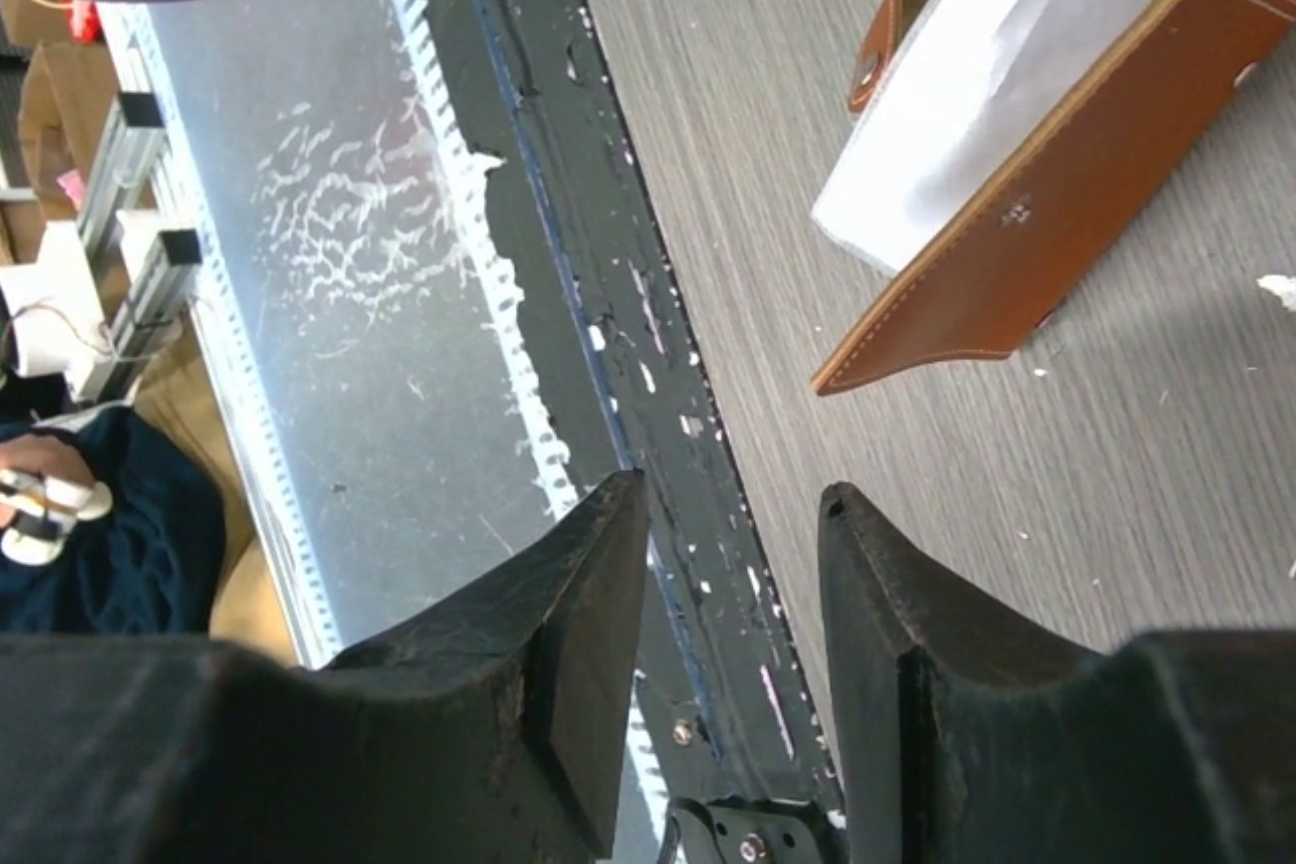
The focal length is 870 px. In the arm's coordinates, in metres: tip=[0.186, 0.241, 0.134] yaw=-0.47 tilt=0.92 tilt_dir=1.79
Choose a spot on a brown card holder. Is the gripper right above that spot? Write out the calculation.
Brown card holder: pixel (1021, 242)
Spot straight below the gripper: (1029, 382)
Offset right in the picture ≈ 0.020 m
Offset up in the picture ≈ 0.042 m
Picture right, in the arm's axes = (cos(yaw), sin(yaw)) = (cos(-0.47), sin(-0.47)) = (0.892, -0.453)
Picture up, in the arm's axes = (-sin(yaw), cos(yaw)) = (0.453, 0.892)
Move = offset right × picture right + offset up × picture up = 0.020 × (0.892, -0.453) + 0.042 × (0.453, 0.892) = (0.037, 0.028) m
Target = tip + move = (0.186, 0.241) + (0.037, 0.028) = (0.223, 0.269) m
Length of the move = √(0.037² + 0.028²) = 0.046 m
Lined up (within 0.02 m)? 0.046 ≥ 0.02, so no
